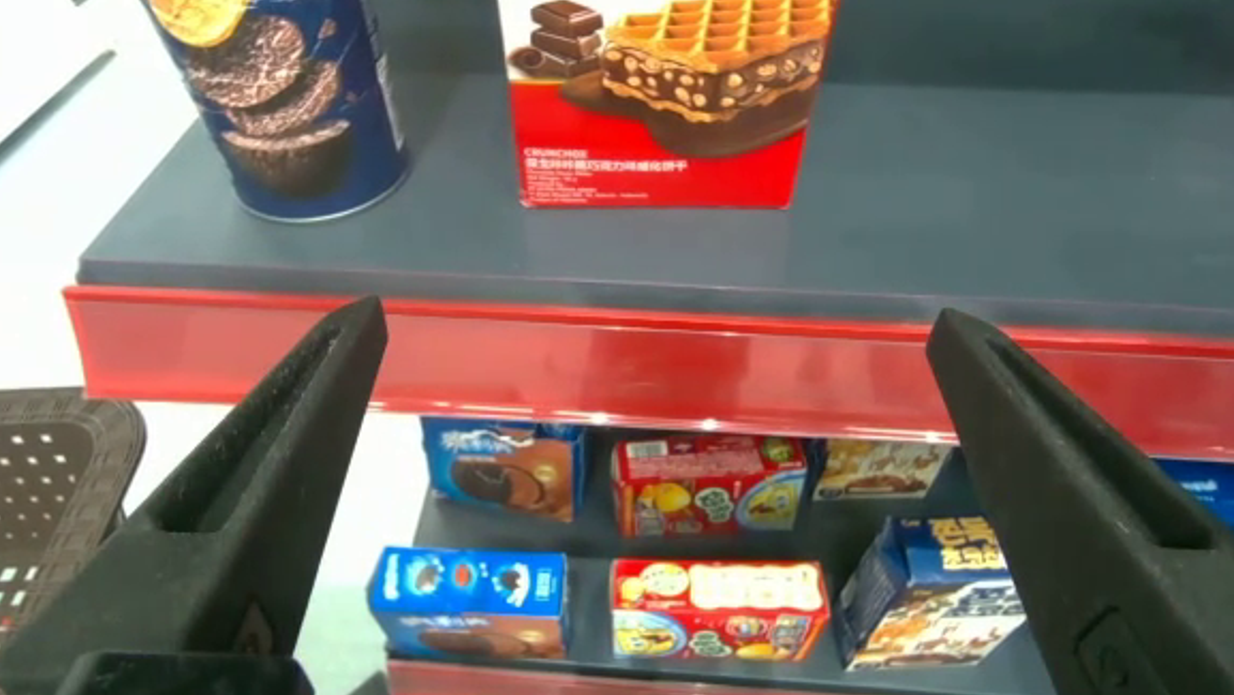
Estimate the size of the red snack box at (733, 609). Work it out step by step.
Real span ≈ 14.7 cm
Endpoints: (611, 607), (827, 612)
Apparent span = sqrt((827 - 611)^2 + (612 - 607)^2) = 216 px
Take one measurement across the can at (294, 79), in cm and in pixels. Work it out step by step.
Real span ≈ 6.2 cm
Endpoints: (198, 105), (384, 56)
Apparent span = sqrt((384 - 198)^2 + (105 - 56)^2) = 192 px
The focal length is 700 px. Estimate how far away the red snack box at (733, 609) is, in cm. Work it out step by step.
Depth = focal length * real span / apparent span = 700 * 14.7 / 216 = 47.6 cm
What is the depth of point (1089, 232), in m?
0.239
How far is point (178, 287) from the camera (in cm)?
23.9
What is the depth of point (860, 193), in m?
0.252
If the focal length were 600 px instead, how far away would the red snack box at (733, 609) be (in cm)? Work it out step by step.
Depth = focal length * real span / apparent span = 600 * 14.7 / 216 = 40.8 cm
